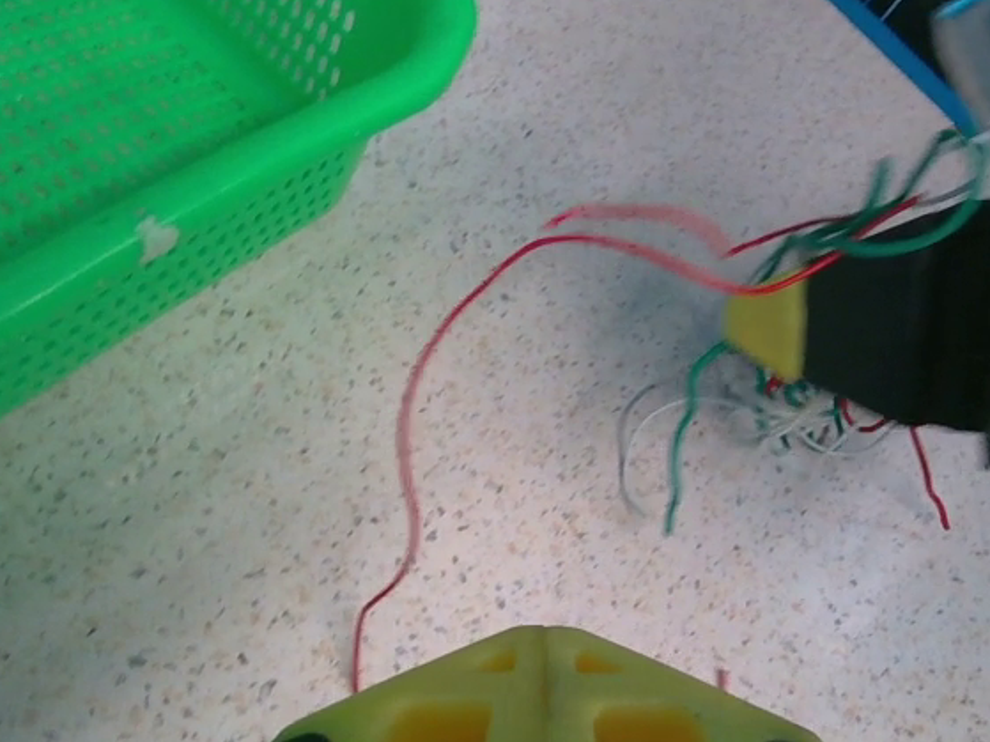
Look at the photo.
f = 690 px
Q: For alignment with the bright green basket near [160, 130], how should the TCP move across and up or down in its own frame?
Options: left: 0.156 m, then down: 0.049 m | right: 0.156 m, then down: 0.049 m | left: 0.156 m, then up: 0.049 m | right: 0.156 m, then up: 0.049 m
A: left: 0.156 m, then up: 0.049 m
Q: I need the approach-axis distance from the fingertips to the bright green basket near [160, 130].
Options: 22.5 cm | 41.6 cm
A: 22.5 cm
